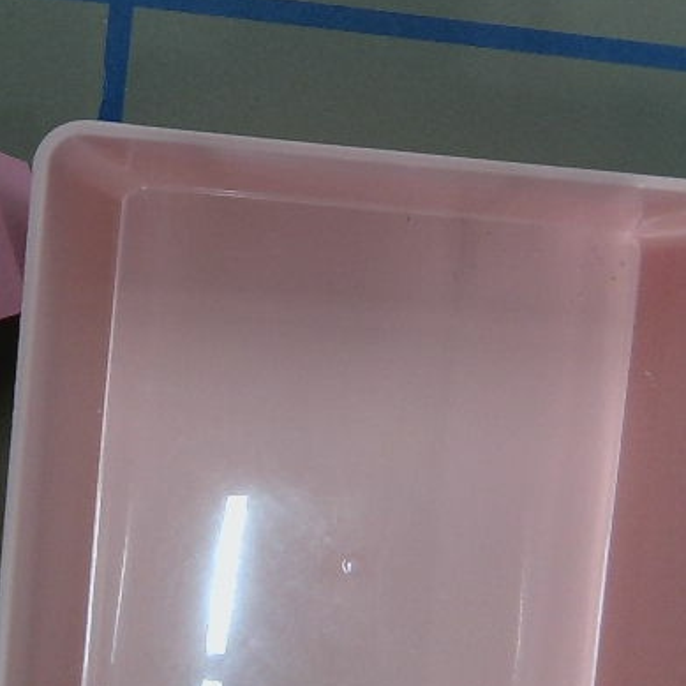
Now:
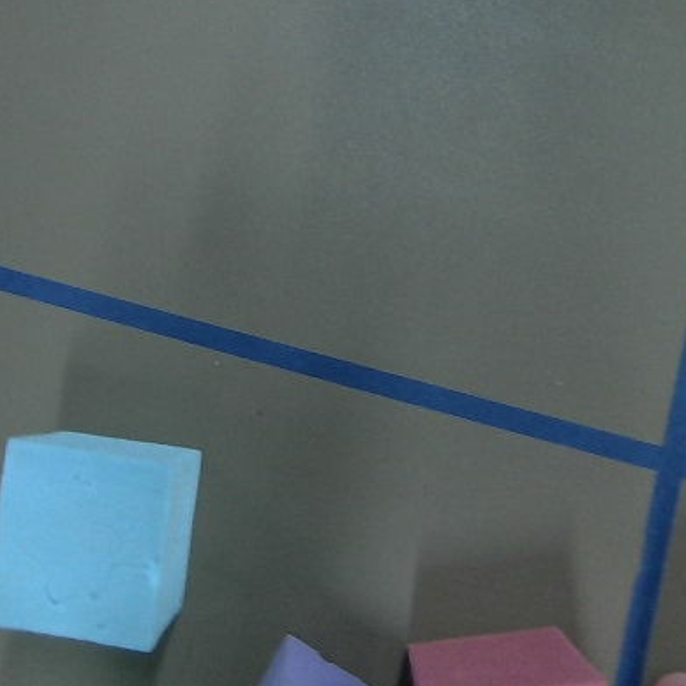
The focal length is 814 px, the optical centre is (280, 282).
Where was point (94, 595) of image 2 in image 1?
out of view
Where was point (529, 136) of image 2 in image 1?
out of view
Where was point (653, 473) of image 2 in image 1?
[105, 6]
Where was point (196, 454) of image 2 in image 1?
out of view
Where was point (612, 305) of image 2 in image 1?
out of view
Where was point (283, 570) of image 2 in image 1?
out of view
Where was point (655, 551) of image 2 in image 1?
[115, 80]
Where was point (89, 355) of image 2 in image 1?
out of view
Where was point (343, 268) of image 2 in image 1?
out of view
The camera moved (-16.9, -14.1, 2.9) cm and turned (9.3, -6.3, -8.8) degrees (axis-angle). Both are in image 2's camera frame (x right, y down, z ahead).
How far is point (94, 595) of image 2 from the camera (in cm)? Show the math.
In image 1: out of view, so can't triangulate
Estimated depth ≈ 27.4 cm
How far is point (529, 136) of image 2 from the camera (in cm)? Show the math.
In image 1: out of view, so can't triangulate
Estimated depth ≈ 34.4 cm
